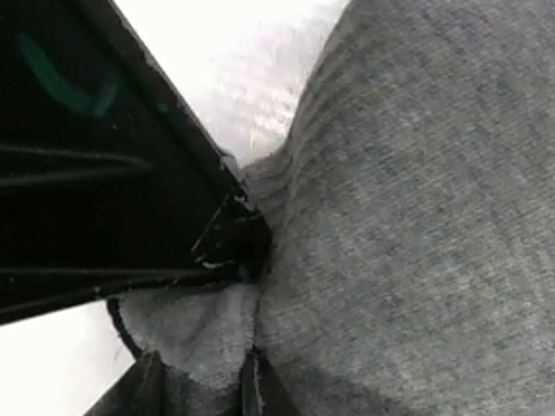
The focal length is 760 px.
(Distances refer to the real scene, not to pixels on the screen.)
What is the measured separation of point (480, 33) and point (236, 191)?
0.158ft

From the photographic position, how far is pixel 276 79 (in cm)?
17.1

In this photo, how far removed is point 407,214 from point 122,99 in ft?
0.169

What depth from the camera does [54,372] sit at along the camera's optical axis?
17.9 centimetres

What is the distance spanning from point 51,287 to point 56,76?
3.5 cm

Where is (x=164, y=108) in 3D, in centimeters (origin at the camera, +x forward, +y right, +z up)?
(11.3, -1.7, 1.5)

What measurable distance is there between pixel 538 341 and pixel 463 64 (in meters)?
0.047

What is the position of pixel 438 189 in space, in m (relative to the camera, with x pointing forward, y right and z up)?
(0.129, 0.027, 0.003)

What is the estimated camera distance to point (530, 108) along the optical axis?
0.417 feet

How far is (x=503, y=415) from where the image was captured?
4.79 inches

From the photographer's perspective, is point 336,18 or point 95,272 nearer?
point 95,272

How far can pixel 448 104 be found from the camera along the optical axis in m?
0.130

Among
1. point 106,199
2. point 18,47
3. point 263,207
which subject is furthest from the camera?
point 263,207

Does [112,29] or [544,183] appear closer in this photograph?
[112,29]

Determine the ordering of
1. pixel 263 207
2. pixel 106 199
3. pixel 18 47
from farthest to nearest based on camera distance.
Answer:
1. pixel 263 207
2. pixel 106 199
3. pixel 18 47

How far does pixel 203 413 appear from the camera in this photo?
125mm

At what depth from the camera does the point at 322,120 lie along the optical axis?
0.138 meters

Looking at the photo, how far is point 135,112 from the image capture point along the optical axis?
112mm

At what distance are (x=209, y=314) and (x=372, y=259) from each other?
3.1 centimetres

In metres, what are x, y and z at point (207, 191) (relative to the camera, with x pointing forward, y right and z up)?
(0.127, -0.012, 0.003)

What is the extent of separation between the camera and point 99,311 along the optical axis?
17.7cm

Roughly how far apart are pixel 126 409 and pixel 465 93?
75 millimetres

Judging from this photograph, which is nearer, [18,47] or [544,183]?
[18,47]
